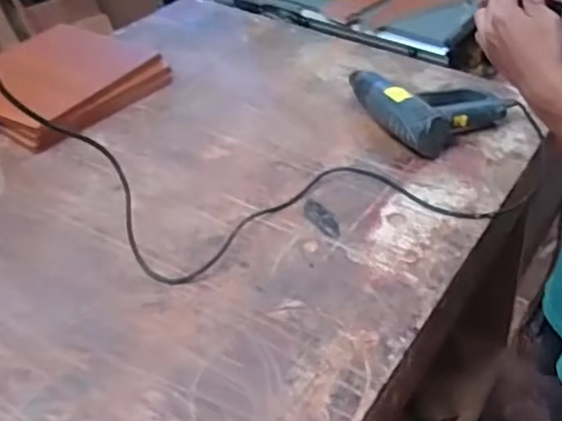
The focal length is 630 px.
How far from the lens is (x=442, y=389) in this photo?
1342mm

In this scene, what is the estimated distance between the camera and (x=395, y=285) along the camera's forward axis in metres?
0.850

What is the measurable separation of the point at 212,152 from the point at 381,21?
541 millimetres

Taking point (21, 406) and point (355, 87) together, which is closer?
point (21, 406)

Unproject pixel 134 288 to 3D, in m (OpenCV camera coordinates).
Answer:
(-0.184, 0.100, 0.903)

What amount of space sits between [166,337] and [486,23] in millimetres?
541

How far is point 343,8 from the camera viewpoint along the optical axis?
145.7 cm

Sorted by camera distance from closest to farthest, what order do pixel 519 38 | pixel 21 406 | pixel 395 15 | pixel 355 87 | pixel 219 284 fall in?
pixel 519 38, pixel 21 406, pixel 219 284, pixel 355 87, pixel 395 15

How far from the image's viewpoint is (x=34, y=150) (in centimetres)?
116.3

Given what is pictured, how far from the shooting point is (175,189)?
104.9 cm

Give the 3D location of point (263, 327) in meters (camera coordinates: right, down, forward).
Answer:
(-0.015, 0.145, 0.827)

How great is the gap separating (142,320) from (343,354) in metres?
0.262

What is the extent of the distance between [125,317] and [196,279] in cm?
9.8

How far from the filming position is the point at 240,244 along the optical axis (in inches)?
36.94

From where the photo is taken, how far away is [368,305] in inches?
32.70

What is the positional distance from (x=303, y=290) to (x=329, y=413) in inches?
7.18

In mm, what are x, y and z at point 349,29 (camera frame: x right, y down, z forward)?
(159, -410, 1396)

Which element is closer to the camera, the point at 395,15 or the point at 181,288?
the point at 181,288

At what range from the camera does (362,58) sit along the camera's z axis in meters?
1.338

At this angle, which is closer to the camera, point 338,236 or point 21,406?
point 21,406

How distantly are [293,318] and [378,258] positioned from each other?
0.151m

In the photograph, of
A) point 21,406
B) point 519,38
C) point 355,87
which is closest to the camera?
point 519,38

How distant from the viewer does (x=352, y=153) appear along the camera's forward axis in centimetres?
107.4
